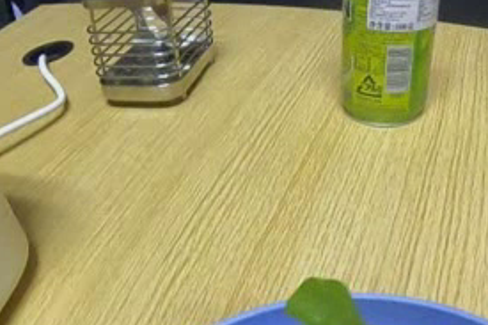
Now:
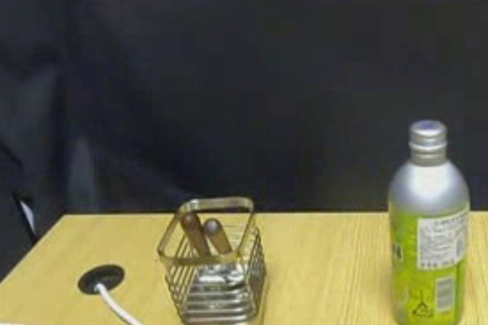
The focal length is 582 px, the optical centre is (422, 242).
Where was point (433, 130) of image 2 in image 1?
out of view
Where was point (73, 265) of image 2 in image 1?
[28, 42]
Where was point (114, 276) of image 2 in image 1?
[61, 50]
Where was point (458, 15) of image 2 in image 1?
out of view
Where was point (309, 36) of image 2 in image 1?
out of view
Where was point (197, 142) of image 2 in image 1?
out of view
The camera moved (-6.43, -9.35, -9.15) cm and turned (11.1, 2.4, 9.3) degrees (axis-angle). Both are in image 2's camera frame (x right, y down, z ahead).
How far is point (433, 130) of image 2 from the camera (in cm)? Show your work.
Same point in image 1: out of view, so can't triangulate
Estimated depth ≈ 41.9 cm
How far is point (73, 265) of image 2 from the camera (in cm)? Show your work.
Same point in image 1: (28, 42)
Lens distortion: too large to triangulate
Estimated depth ≈ 58.1 cm
